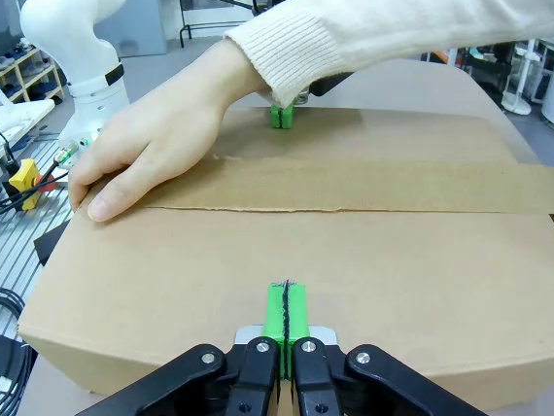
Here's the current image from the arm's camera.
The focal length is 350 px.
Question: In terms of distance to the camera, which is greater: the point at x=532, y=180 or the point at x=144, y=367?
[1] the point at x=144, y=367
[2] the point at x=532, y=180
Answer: 2

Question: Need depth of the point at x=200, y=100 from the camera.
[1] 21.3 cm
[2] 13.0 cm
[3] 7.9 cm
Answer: 1

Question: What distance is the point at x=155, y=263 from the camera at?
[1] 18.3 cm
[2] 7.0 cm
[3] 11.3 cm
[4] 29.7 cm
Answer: 1

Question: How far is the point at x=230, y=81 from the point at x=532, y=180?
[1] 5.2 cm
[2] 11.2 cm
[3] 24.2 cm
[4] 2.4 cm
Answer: 3

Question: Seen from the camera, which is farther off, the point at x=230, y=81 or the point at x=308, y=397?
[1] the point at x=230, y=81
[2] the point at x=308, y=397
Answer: 1

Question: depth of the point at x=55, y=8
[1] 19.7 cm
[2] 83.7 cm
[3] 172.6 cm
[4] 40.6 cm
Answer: 4

